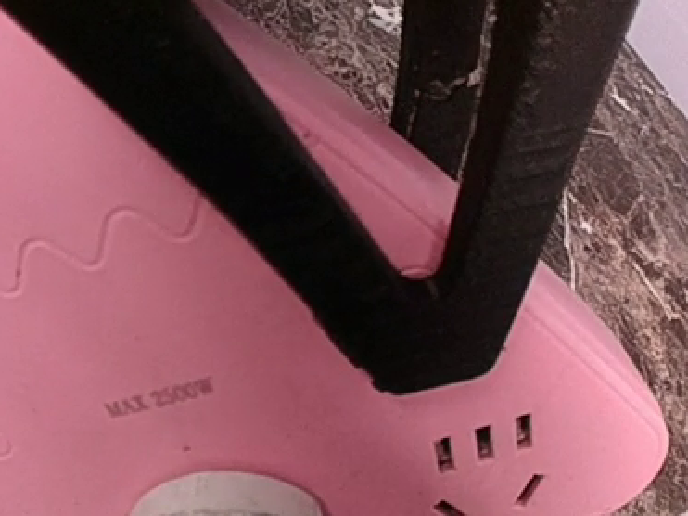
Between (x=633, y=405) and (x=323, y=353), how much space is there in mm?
51

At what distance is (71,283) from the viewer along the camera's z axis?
0.071 metres

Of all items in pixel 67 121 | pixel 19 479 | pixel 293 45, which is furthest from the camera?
pixel 293 45

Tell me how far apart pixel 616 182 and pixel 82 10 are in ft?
1.273

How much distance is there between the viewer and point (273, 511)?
8.6 centimetres

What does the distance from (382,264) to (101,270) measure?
33 mm

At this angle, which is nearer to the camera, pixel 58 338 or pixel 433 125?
pixel 58 338

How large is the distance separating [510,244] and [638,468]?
58mm

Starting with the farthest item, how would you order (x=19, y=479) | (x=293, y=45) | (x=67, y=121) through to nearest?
(x=293, y=45) > (x=19, y=479) > (x=67, y=121)

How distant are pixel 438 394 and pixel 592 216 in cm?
30.1

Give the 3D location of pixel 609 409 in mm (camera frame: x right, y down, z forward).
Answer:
(42, 22, 91)

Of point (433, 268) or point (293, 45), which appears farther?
point (293, 45)

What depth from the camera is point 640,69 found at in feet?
1.547

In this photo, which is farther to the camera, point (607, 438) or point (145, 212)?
point (607, 438)

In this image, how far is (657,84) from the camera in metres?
0.476

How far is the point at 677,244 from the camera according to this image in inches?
15.25

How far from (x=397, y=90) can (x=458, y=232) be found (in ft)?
0.132

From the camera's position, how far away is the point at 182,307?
7.4 cm

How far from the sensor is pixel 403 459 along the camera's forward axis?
90 mm

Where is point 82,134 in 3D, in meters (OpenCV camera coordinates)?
(-0.028, -0.014, 0.063)

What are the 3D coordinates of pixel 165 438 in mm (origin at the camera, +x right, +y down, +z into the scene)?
(-24, 25, 83)

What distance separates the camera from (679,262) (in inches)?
14.98

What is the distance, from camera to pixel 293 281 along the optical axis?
0.218 feet
